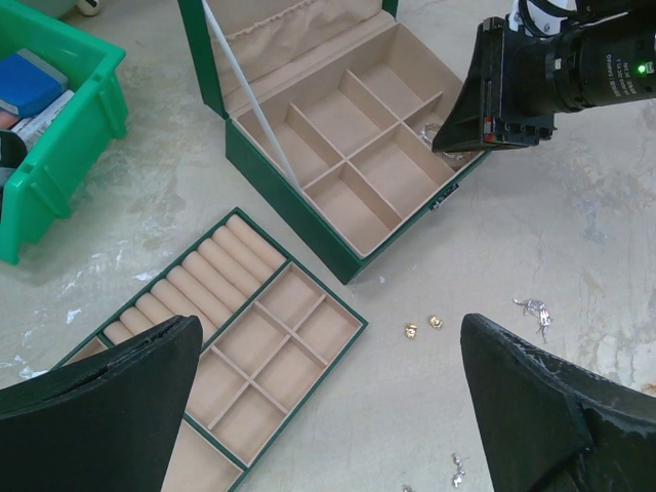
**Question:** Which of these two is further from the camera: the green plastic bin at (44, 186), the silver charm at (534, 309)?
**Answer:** The silver charm.

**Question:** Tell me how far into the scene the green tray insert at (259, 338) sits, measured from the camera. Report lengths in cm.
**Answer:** 37.6 cm.

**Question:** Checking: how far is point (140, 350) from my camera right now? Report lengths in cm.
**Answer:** 10.9 cm.

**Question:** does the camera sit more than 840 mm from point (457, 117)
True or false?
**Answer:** False.

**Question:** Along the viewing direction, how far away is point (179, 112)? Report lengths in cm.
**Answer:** 44.1 cm.

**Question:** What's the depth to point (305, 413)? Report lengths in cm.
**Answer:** 36.4 cm.

